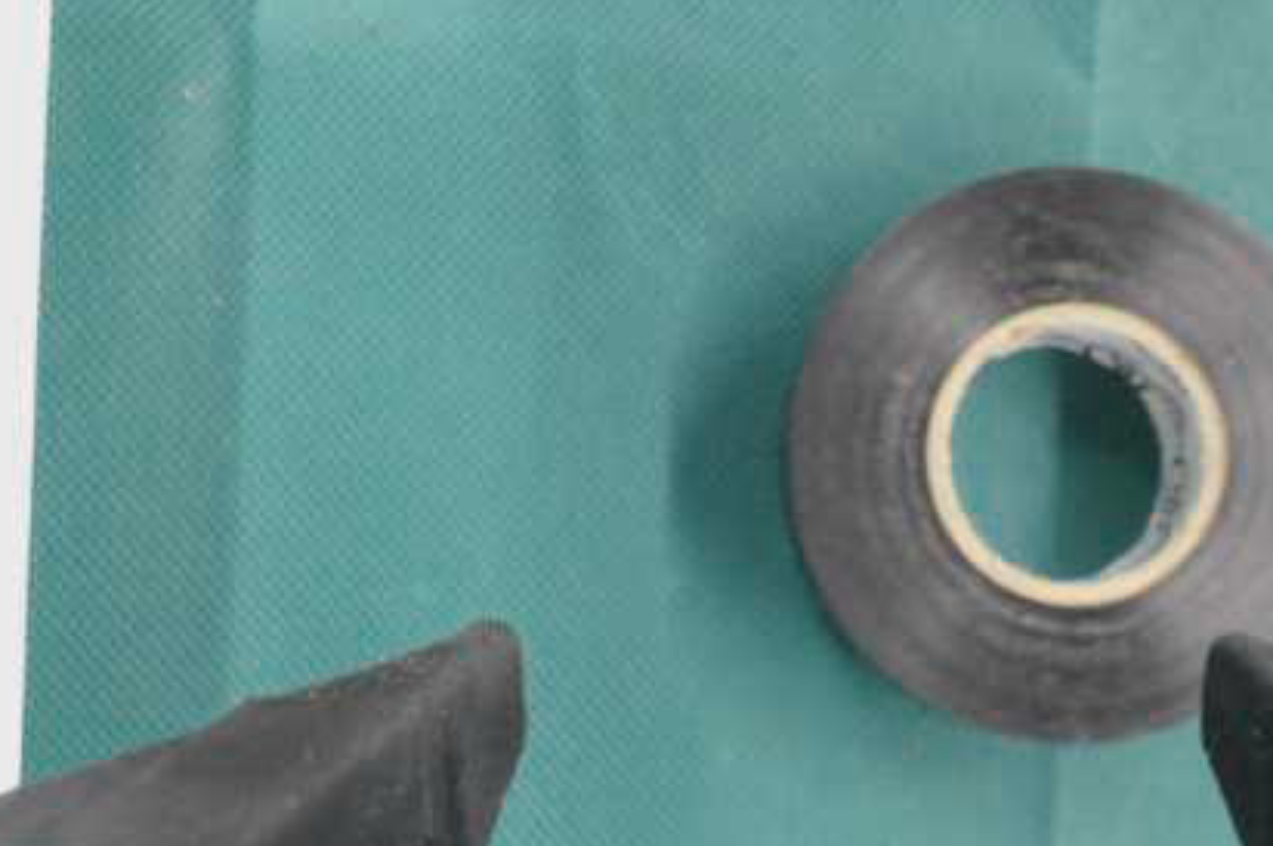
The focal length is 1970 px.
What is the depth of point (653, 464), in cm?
25.4
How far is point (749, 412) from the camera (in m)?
0.255
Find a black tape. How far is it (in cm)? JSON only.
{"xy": [1116, 270], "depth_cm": 24.2}
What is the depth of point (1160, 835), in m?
0.259
